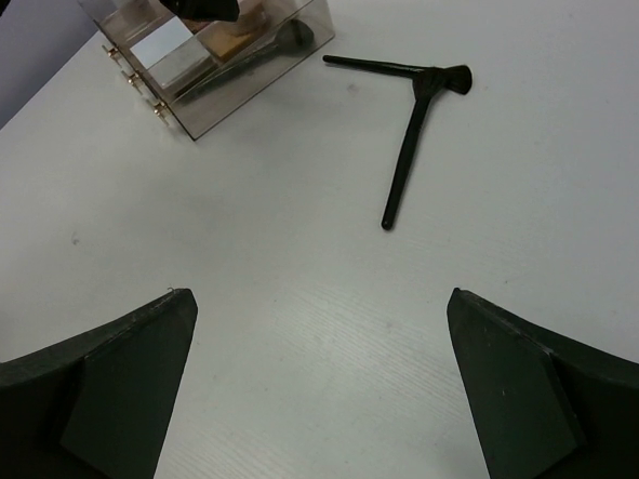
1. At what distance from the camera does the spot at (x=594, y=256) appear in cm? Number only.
32.6
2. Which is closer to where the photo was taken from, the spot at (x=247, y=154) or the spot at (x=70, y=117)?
spot at (x=247, y=154)
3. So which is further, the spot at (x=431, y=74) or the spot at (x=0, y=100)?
spot at (x=0, y=100)
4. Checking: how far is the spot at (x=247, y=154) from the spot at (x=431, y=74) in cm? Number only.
21.3
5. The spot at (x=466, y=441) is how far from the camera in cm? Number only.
29.1
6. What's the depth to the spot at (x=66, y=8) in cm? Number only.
66.9
